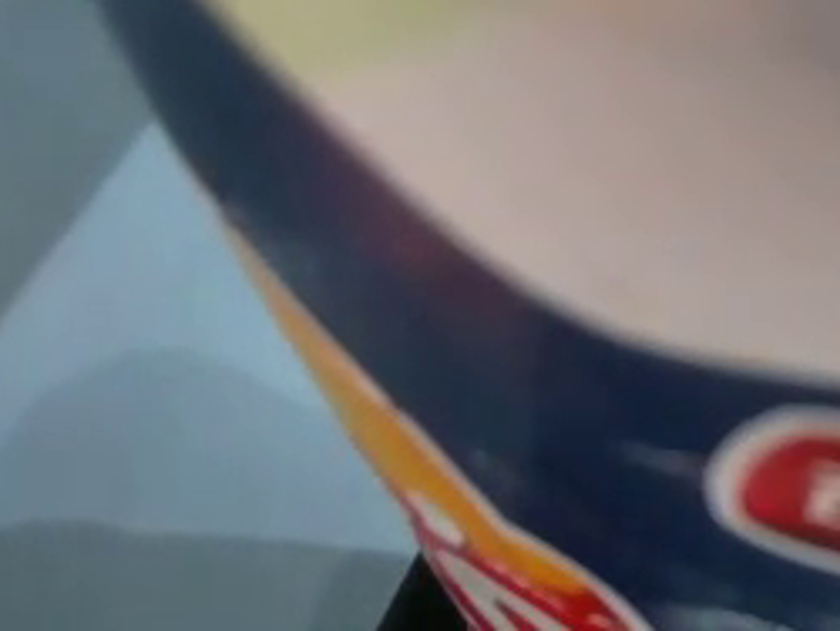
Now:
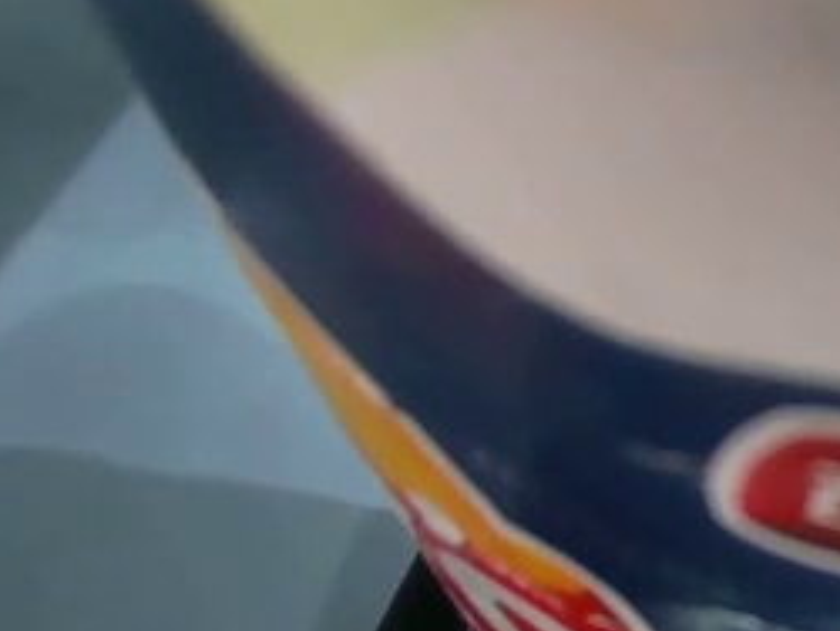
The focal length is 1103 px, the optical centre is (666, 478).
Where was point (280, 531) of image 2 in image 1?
[278, 582]
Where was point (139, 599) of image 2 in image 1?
out of view
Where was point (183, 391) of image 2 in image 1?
[182, 451]
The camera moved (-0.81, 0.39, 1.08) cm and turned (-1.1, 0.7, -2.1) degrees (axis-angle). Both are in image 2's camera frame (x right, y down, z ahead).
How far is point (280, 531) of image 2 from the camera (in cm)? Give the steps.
Match in image 1: (278, 582)
Lens distortion: small
Without the rotation = (278, 582) rotated by (1.1, -0.7, 2.1) degrees = (260, 547)
Shift in x = 260 - 280 = -20 px
Pixels from centre = 260 - 666 = -406 px
Depth = (focal length × move right - pixels from centre × move ahead) / shift = (1103 × (-0.81) - (-406) × 1.08) / (-20) = (-893.43 - (-438.48)) / (-20) = -454.95 / (-20) = 22.7 cm
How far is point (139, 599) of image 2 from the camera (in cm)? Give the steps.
Match in image 1: out of view, so can't triangulate
Depth by eye ≈ 21.1 cm
